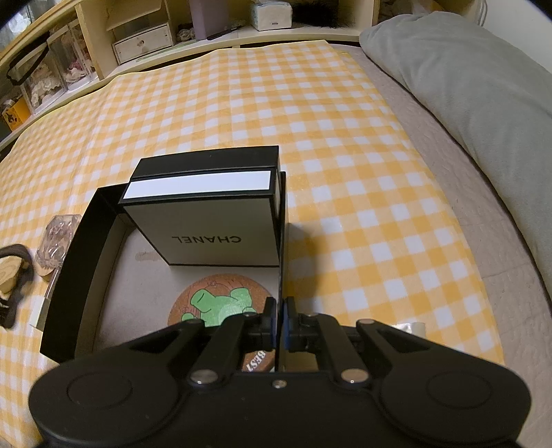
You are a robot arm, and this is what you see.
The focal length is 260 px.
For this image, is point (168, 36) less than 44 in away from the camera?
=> Yes
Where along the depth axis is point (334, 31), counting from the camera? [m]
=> 0.495 m
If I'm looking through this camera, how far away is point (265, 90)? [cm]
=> 37.5 cm
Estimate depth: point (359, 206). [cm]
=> 26.1 cm
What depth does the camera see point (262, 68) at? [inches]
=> 16.4 in
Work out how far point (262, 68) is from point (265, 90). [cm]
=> 9.5 cm
